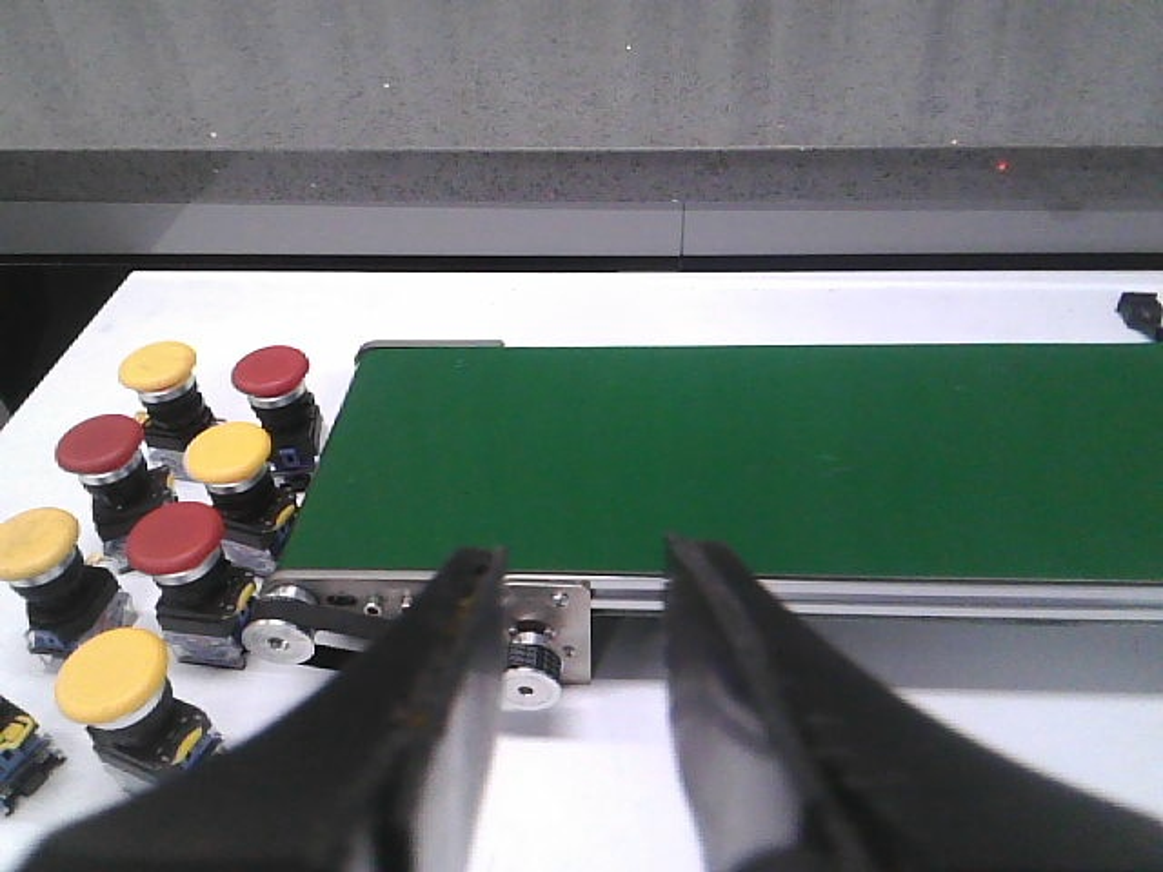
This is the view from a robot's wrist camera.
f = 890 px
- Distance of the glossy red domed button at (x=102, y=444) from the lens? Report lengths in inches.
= 16.3
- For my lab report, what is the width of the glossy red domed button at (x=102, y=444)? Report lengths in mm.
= 37
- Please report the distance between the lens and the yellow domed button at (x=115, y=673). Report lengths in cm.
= 32.1
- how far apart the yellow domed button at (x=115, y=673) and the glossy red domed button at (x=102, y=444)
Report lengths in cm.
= 13.2
